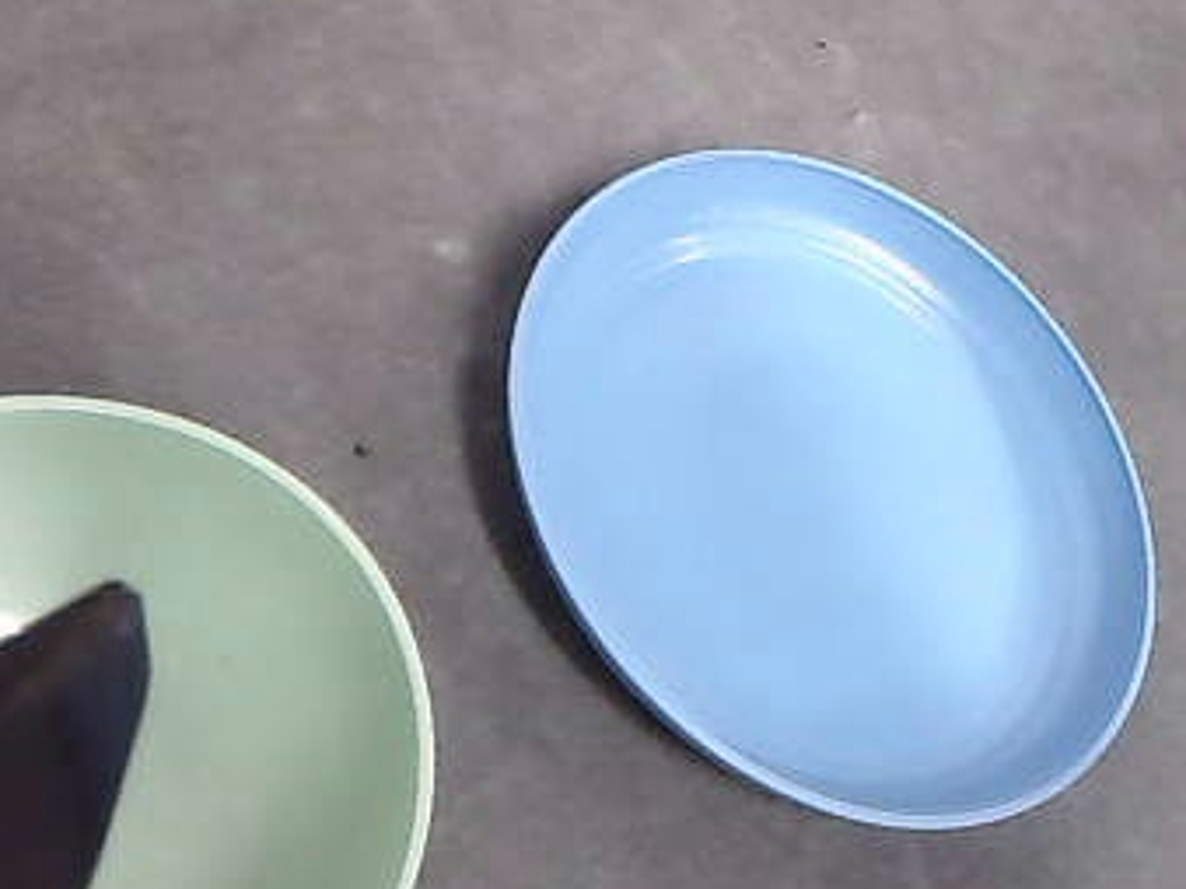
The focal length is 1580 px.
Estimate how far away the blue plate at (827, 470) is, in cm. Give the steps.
Physical size ≈ 19.9 cm
Opposite edges: (565, 224), (1097, 756)
Size in pixels = √((1097 − 565)² + (756 − 224)²) = 752 px
Distance = focal length × physical size / size in pixels = 1580 × 19.9 / 752 = 41.8 cm
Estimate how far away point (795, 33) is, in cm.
56.6
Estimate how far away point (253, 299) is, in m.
0.404
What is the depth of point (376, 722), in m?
0.324
